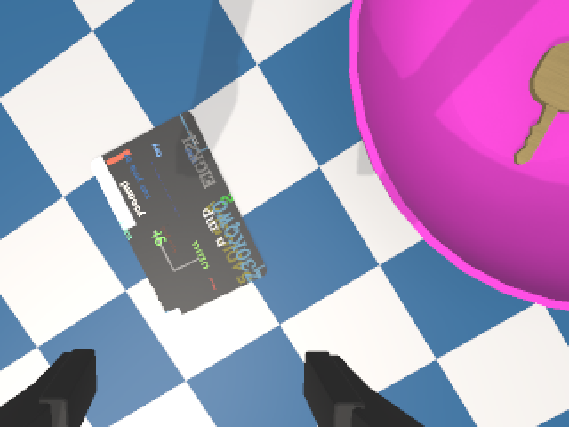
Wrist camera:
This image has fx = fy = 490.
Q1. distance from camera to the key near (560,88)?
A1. 248 mm.

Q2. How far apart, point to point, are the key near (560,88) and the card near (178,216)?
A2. 174 mm.

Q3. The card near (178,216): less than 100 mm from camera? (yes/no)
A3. No.

